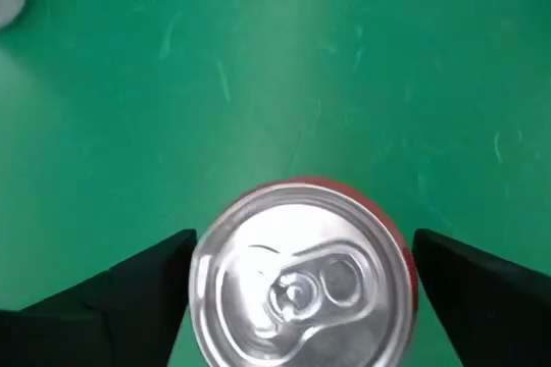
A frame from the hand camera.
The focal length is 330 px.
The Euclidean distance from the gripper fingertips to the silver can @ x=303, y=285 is 2.4 cm.
